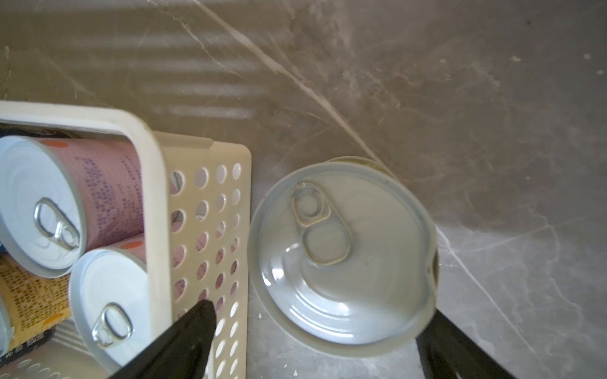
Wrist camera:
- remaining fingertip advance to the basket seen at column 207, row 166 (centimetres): 3
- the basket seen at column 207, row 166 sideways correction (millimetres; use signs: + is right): -50
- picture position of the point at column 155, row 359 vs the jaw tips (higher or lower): lower
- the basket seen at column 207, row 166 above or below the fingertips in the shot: above
